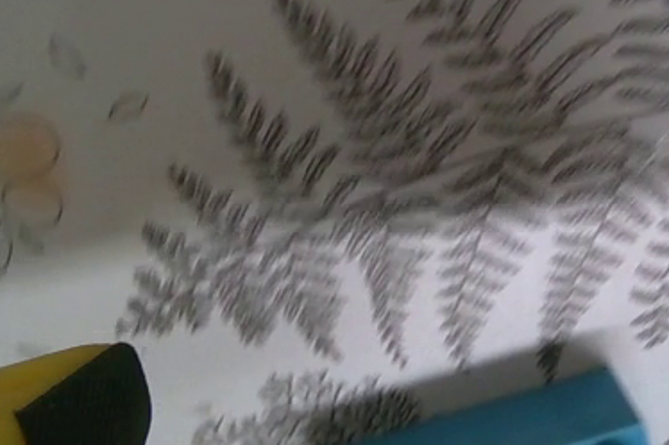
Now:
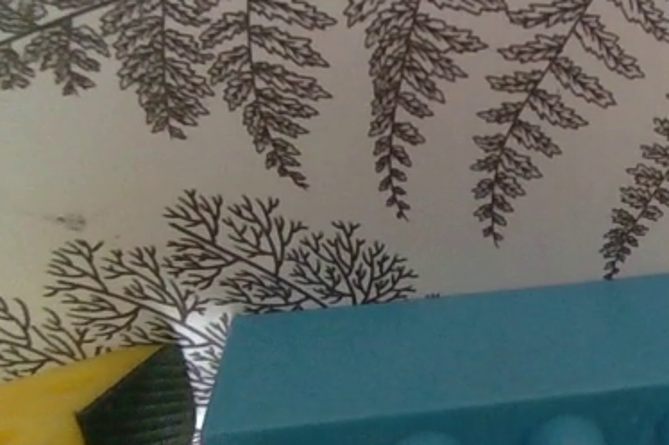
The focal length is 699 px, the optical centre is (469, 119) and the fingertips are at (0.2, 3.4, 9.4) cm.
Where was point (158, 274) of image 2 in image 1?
[258, 434]
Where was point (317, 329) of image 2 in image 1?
out of view
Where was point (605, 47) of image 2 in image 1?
[503, 239]
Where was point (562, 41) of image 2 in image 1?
[476, 242]
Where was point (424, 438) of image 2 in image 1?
out of view
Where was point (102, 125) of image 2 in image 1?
[215, 347]
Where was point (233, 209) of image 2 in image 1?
[299, 383]
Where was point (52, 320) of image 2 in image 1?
out of view
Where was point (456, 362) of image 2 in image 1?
out of view
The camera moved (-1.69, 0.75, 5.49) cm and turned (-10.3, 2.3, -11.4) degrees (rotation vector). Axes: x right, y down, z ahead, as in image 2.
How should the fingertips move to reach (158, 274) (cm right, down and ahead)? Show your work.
Match in image 1: (258, 434)
Lens distortion: small
Without the rotation = (258, 434) rotated by (10.3, -2.3, 11.4) degrees = (196, 249)
Disparity in x = 196 - 158 = 38 px
Pixels from centre = 196 - 469 = -273 px
Depth = (focal length * move right - pixels from centre * move ahead) / disparity = (699 * (-1.69) - (-273) * 5.49) / 38 = (-1181.31 - (-1498.77)) / 38 = 317.46 / 38 = 8.4 cm
Right of the camera = (x - centre x) * depth / focal length = (158 - 469) * 8.4 / 699 = -3.7 cm
Down from the camera = (y - centre y) * depth / focal length = (274 - 119) * 8.4 / 699 = 1.9 cm
Offset = (right, down, depth) - fingertips = (-3.7, 1.9, 8.4) - (0.2, 3.4, 9.4) = (-3.9, -1.5, -1.0) cm
Would the fingertips close on that exact spot? no
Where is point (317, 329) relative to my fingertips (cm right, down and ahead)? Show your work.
Match in image 1: out of view, so can't triangulate
Depth: about 8.8 cm
Right of the camera = (x - centre x) * depth / focal length = (317 - 469) * 8.8 / 699 = -1.9 cm
Down from the camera = (y - centre y) * depth / focal length = (329 - 119) * 8.8 / 699 = 2.6 cm
Offset = (right, down, depth) - fingertips = (-1.9, 2.6, 8.8) - (0.2, 3.4, 9.4) = (-2.1, -0.8, -0.6) cm
Would the fingertips close on that exact spot? maybe
